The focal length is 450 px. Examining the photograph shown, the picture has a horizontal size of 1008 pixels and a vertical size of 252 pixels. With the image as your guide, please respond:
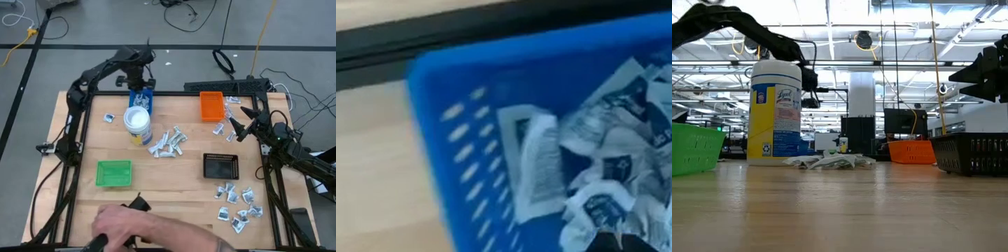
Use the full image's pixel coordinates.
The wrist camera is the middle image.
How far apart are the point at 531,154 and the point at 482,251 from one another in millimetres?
42

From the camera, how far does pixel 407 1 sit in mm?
178

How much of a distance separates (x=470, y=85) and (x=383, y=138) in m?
0.055

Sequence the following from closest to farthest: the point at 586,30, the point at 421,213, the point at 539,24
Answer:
1. the point at 586,30
2. the point at 539,24
3. the point at 421,213

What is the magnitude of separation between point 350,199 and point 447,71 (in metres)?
0.100

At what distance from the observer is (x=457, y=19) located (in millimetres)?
161

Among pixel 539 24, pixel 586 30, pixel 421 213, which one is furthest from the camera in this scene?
pixel 421 213

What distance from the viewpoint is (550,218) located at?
0.190 m

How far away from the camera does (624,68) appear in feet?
0.558

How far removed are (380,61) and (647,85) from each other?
0.098m

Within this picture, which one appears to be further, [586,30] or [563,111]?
[563,111]

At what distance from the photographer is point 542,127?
6.46 inches

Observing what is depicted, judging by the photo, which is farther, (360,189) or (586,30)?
(360,189)

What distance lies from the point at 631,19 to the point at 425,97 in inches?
2.32

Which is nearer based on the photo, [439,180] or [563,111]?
[439,180]

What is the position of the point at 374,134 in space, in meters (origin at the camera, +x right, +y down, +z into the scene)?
(-0.052, 0.004, 0.194)

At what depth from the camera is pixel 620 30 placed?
0.116m

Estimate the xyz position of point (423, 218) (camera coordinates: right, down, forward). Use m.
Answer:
(-0.035, 0.041, 0.202)

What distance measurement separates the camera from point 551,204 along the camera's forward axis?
18.2cm

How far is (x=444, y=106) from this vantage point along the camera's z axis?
13.7 cm

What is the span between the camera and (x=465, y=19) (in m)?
0.161

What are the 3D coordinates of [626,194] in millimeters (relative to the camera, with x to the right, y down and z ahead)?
(45, 25, 159)

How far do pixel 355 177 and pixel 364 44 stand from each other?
2.54 inches
